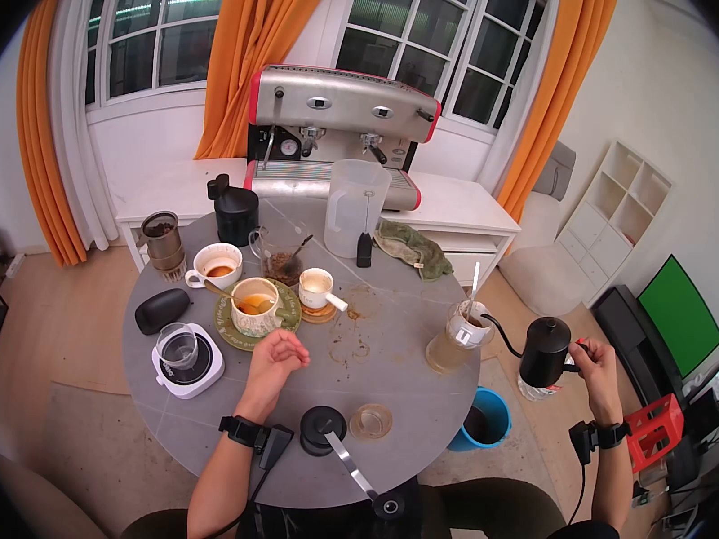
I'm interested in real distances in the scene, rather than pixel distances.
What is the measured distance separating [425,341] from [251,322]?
33.7 centimetres

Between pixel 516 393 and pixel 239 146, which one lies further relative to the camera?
pixel 516 393

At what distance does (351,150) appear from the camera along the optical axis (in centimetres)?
103.9

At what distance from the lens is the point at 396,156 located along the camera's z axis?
1.047 metres

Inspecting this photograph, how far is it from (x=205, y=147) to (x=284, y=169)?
0.498 metres

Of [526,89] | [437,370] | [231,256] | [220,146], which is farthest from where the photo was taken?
[526,89]

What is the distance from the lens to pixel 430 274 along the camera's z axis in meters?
0.674

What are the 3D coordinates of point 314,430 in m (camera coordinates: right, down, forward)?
(-0.053, 0.185, 0.278)

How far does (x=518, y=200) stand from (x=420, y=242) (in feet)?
4.310

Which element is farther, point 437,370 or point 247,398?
point 437,370

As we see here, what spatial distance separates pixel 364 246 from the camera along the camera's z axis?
0.613 meters

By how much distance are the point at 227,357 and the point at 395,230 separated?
531 mm

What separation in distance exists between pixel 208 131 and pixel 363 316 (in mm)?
1039

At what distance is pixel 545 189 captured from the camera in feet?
5.862

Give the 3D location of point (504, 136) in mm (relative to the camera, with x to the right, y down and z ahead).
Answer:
(941, -871, 1480)

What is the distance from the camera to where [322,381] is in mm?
441

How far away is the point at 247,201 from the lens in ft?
1.961

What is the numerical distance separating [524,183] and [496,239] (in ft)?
1.670

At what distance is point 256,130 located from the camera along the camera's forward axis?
796 millimetres

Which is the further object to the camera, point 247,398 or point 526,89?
point 526,89

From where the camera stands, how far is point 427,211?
118.1 centimetres

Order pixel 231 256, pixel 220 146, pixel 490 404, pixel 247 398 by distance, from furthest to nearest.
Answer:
1. pixel 220 146
2. pixel 490 404
3. pixel 231 256
4. pixel 247 398

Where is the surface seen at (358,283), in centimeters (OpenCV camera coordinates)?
(-0.2, 3.1, 62.3)
